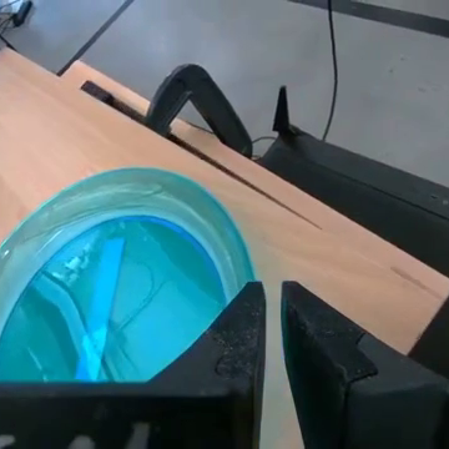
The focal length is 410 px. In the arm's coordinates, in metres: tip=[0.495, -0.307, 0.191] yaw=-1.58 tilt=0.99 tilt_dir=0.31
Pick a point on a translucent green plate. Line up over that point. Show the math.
Translucent green plate: pixel (117, 272)
Where the gripper would land: (314, 333)
Offset right in the picture: about -0.087 m
Offset up in the picture: about 0.038 m
Picture right, in the arm's axes = (cos(yaw), sin(yaw)) = (cos(-1.58), sin(-1.58)) = (-0.009, -1.000)
Picture up, in the arm's axes = (-sin(yaw), cos(yaw)) = (1.000, -0.009)
Move = offset right * picture right + offset up * picture up = -0.087 * (-0.009, -1.000) + 0.038 * (1.000, -0.009) = (0.039, 0.087) m
Target = tip + move = (0.495, -0.307) + (0.039, 0.087) = (0.534, -0.220) m
Length of the move = sqrt(0.039^2 + 0.087^2) = 0.095 m
Already lined up (within 0.02 m)? 0.095 >= 0.02, so no
